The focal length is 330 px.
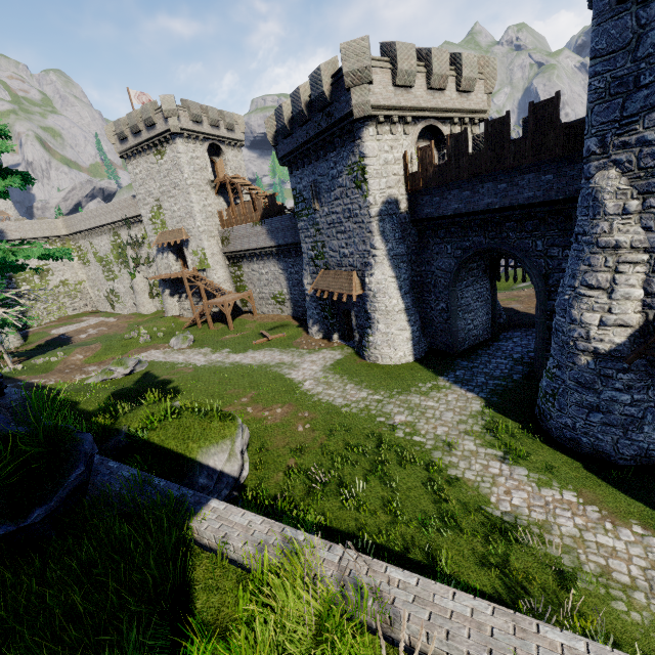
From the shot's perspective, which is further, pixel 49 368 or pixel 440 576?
pixel 49 368

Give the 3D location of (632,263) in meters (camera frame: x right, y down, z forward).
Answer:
(8.95, -1.87, 9.59)

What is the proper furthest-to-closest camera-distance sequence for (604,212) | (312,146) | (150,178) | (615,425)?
1. (150,178)
2. (312,146)
3. (615,425)
4. (604,212)

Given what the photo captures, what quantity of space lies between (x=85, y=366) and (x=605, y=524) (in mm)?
36470

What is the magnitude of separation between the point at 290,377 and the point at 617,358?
52.8 ft

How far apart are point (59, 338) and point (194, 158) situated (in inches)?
1160

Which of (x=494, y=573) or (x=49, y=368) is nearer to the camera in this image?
(x=494, y=573)

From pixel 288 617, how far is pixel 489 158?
57.2 feet

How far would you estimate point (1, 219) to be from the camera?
242 ft

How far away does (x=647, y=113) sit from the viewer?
8609 millimetres

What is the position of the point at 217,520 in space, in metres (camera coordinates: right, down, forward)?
(-1.65, 2.89, 4.91)

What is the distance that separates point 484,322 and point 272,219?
2091cm

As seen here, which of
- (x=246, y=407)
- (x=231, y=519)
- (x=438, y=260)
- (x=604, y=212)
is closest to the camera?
(x=231, y=519)

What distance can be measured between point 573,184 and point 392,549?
1446cm

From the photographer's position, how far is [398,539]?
30.9 feet

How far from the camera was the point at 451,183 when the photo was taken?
17.0 meters

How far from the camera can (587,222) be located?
10180mm

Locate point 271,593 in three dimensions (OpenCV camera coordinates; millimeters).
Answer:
(-605, 2879, 3551)

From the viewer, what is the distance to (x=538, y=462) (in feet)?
37.2

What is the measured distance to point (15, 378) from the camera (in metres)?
27.4

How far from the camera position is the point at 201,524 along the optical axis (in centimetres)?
489

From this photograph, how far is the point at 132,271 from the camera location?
49.0 meters
